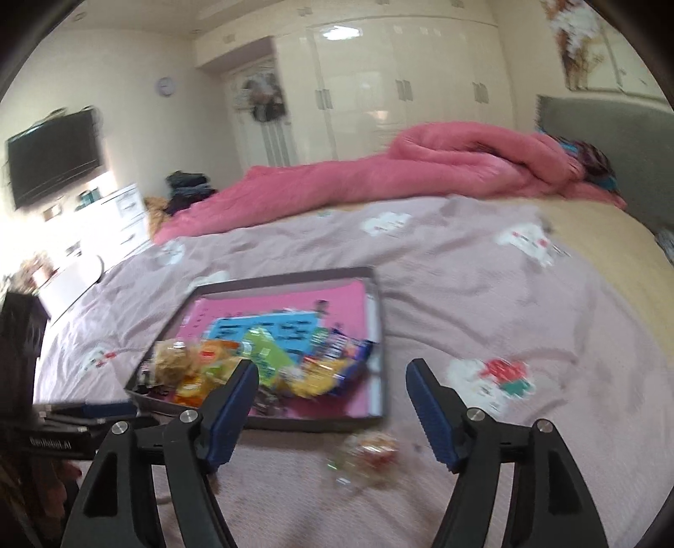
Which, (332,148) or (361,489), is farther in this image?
(332,148)

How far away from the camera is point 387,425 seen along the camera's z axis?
19.4cm

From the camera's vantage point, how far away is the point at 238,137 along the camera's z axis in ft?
9.546

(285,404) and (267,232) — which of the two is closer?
(285,404)

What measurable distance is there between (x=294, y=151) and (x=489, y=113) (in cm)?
241.3

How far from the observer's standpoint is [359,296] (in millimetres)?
342

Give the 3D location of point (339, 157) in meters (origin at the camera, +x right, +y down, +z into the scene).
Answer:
(0.059, -1.423, 2.426)

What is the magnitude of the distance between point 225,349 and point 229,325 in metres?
0.078

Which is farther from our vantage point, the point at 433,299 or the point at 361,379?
the point at 433,299

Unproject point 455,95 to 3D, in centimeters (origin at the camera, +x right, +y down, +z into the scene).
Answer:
(119.3, -196.0, 177.6)

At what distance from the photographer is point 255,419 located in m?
0.195

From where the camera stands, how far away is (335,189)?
0.745m

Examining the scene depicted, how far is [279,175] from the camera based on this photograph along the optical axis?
2.988 ft

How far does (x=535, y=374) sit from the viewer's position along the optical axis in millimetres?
193

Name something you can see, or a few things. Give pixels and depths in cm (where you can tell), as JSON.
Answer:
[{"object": "clear packet", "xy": [365, 458]}, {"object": "grey headboard", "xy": [607, 139]}, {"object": "rolled pink blanket", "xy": [421, 169], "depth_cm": 68.9}]

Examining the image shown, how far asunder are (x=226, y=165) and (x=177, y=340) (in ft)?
10.804

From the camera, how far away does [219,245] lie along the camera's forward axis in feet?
1.857

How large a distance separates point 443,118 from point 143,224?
2775 mm
